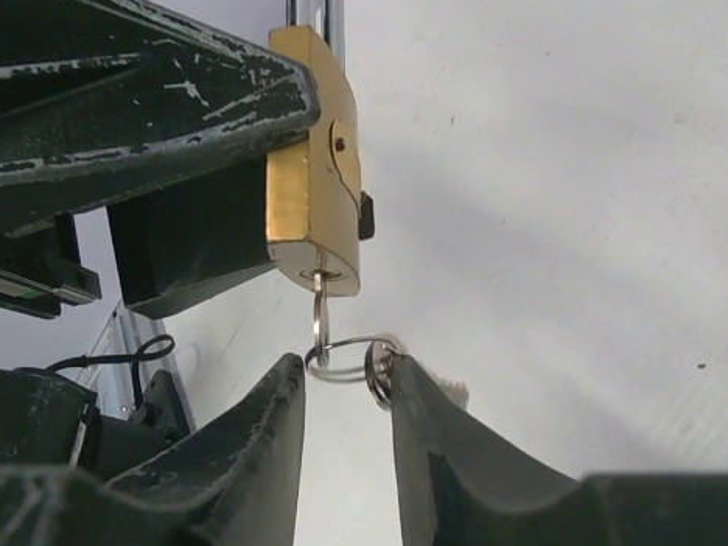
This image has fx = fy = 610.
**how far forward along the approach axis is the larger brass padlock seen at column 315, row 175 relative to the finger tips
Answer in mm.**
11 mm.

**How far should you strafe to line up with the larger brass padlock seen at column 315, row 175 in mm?**
6 mm left.

